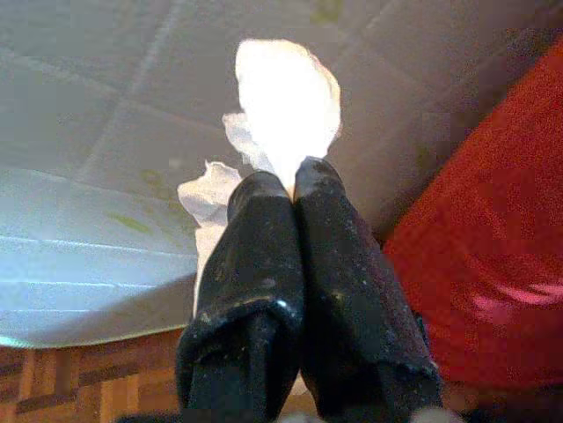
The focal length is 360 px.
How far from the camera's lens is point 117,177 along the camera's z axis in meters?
0.258

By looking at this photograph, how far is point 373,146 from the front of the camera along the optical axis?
28.8cm

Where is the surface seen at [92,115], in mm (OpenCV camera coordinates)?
(-111, -52, 204)

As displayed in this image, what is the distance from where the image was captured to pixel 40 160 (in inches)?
8.94

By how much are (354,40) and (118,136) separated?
15.6cm

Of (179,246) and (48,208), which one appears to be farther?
(179,246)

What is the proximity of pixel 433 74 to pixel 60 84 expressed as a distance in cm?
22.2

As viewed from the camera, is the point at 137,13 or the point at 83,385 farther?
the point at 83,385

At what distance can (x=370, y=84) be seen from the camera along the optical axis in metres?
0.230

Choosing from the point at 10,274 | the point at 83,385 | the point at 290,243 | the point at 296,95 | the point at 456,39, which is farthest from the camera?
the point at 83,385

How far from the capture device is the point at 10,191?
0.809 feet

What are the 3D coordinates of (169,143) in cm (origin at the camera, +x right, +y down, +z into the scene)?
(-7.7, -4.2, 23.7)

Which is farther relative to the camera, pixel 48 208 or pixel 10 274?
pixel 10 274

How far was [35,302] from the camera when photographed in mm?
437

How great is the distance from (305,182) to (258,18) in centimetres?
13.0

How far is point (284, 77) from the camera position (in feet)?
0.344

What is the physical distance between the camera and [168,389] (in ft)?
2.207

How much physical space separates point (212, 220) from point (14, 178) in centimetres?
19.2

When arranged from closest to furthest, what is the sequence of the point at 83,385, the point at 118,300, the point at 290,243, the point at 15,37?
1. the point at 290,243
2. the point at 15,37
3. the point at 118,300
4. the point at 83,385

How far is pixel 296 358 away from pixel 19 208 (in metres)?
0.289

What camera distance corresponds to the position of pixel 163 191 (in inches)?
11.20

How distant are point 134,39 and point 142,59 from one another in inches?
0.45

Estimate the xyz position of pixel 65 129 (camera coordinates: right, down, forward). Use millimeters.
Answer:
(-130, -45, 209)
